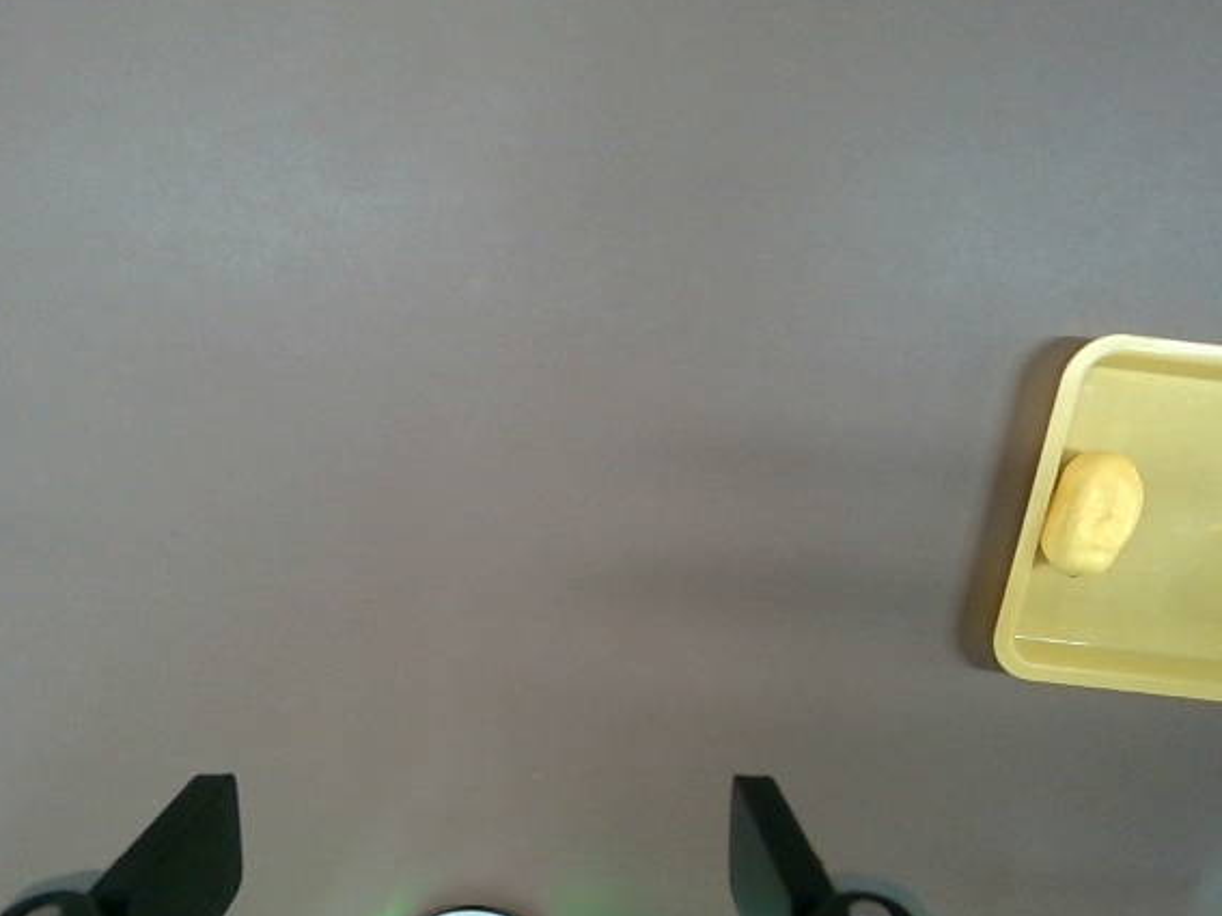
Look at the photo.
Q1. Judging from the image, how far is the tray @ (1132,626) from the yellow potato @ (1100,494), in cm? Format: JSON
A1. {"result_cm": 13.3}

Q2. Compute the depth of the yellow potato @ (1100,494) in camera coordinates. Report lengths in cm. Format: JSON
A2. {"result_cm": 59.0}

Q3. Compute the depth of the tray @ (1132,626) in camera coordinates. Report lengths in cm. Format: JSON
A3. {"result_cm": 64.7}

